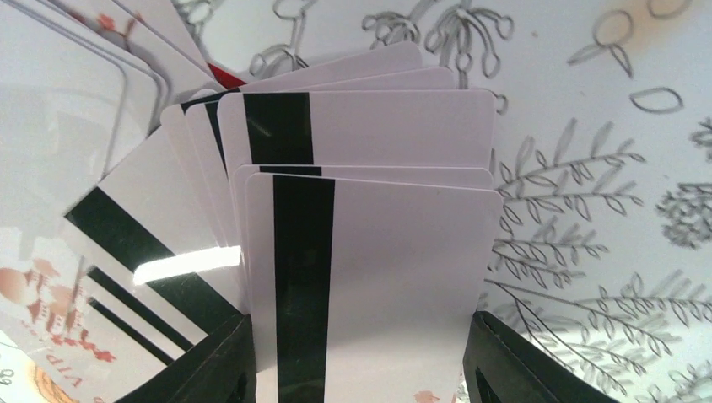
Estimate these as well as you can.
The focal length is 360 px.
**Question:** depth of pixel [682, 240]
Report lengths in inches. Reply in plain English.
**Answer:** The range from the camera to pixel [682, 240] is 3.1 inches.

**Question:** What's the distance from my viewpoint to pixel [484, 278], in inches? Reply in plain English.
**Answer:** From the lens, pixel [484, 278] is about 3.5 inches away.

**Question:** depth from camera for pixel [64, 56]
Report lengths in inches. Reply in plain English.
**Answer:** The z-distance from the camera to pixel [64, 56] is 2.9 inches.

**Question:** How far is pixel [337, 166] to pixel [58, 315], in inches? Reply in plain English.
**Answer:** The distance of pixel [337, 166] from pixel [58, 315] is about 4.1 inches.

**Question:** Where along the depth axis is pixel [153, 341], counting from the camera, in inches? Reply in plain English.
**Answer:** Seen from the camera, pixel [153, 341] lies at a depth of 4.2 inches.

